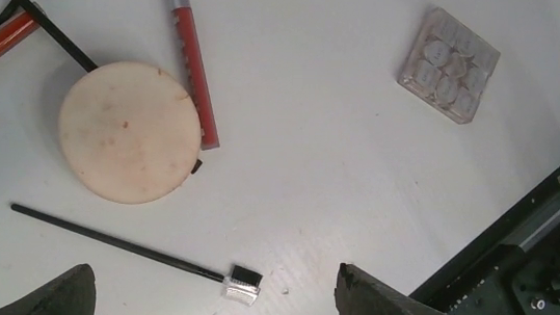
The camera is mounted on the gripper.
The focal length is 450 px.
Operator: To hold on to the round compact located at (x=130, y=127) for as long as possible while panning, which way should the camera go, right or left?
Robot: Left
Operator: Pushed sideways the long way to the frame's border, which border does the round compact hit, left or right?
Robot: Right
